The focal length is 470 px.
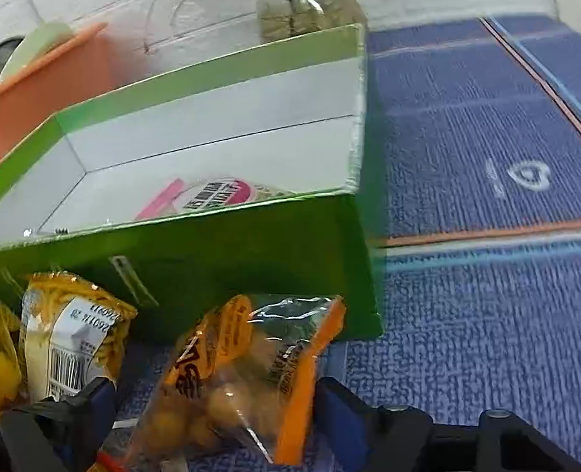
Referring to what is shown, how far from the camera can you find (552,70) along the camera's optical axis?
31.9 centimetres

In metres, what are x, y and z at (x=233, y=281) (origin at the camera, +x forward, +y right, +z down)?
(0.164, -0.020, 0.016)

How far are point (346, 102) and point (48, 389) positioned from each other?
0.264 metres

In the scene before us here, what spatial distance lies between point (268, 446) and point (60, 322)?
91 millimetres

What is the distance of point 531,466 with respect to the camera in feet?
0.235

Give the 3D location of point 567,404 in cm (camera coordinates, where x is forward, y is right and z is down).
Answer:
(12.8, 9.3, 5.2)

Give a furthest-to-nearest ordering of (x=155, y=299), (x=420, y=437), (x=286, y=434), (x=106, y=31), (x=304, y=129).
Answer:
1. (x=106, y=31)
2. (x=304, y=129)
3. (x=155, y=299)
4. (x=286, y=434)
5. (x=420, y=437)

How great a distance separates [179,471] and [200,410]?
0.123 feet

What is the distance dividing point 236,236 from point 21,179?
263mm

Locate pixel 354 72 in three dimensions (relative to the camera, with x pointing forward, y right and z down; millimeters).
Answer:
(307, 46, -112)

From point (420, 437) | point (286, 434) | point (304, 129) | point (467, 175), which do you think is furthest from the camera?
point (304, 129)

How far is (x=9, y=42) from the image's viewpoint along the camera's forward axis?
15.52 inches

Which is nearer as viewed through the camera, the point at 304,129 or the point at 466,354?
the point at 466,354

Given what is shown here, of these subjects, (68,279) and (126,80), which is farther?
(126,80)

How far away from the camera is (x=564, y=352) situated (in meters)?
0.142

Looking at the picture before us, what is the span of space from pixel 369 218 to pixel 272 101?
19.9 cm

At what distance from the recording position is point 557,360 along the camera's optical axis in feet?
0.463

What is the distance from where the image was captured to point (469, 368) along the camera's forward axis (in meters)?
0.151

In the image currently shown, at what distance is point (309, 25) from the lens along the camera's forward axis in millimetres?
411

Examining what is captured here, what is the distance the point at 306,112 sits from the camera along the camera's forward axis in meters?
0.332

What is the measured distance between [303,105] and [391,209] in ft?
0.429

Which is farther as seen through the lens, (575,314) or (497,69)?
(497,69)

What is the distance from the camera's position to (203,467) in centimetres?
14.5
